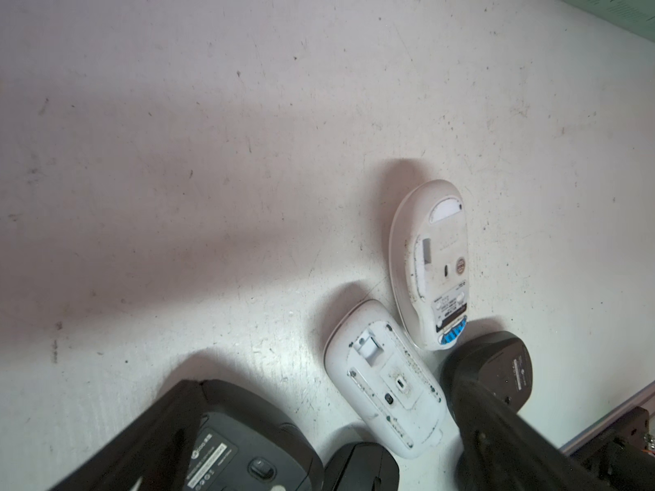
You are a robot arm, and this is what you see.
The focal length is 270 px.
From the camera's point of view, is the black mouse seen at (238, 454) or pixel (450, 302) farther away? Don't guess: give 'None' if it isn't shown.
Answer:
Pixel (450, 302)
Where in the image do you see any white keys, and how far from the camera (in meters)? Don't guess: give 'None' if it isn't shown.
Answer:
None
